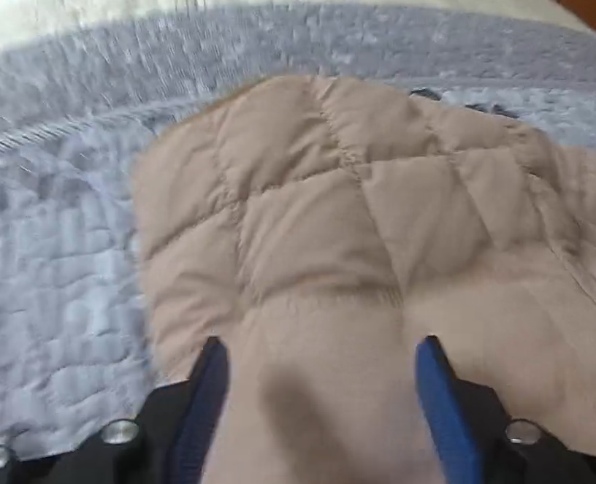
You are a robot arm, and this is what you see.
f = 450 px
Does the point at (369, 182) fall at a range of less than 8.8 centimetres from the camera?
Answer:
No.
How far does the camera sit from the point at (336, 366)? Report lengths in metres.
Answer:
0.125 metres.
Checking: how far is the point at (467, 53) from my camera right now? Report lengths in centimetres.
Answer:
39.3 centimetres.
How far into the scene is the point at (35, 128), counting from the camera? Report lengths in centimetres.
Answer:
26.6 centimetres.
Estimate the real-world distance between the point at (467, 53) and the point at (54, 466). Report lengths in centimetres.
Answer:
45.0 centimetres.
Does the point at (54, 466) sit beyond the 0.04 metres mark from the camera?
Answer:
Yes.
